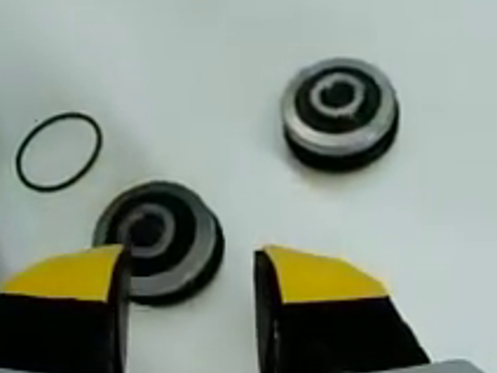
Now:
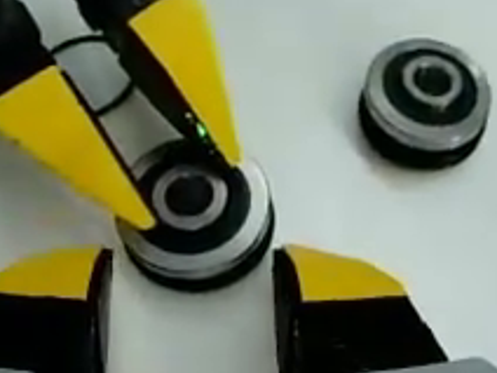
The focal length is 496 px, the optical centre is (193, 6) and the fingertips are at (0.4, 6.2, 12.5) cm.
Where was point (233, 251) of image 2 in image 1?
[188, 268]
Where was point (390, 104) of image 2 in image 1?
[303, 123]
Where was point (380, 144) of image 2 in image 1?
[304, 156]
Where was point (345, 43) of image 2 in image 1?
[268, 74]
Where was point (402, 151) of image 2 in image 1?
[323, 160]
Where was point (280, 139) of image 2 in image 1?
[216, 167]
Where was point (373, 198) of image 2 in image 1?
[305, 203]
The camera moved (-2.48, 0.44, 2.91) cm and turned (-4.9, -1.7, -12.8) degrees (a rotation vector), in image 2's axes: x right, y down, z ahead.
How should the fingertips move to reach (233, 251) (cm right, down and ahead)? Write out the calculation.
Match in image 1: (188, 268)
Lens distortion: too large to triangulate
Depth by eye: about 10.9 cm
Right of the camera: about 1.0 cm
Down from the camera: about 5.9 cm
From the fingertips = (right, down, depth) - fingertips = (1.0, 5.9, 10.9) - (0.4, 6.2, 12.5) = (0.6, -0.3, -1.6) cm
Between the fingers? yes
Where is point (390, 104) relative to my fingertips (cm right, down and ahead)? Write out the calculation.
Match in image 1: (303, 123)
Lens distortion: too large to triangulate
Depth by eye: about 13.5 cm
Right of the camera: about 5.8 cm
Down from the camera: about 2.8 cm
From the fingertips = (right, down, depth) - fingertips = (5.8, 2.8, 13.5) - (0.4, 6.2, 12.5) = (5.4, -3.4, 1.0) cm
Between the fingers? no
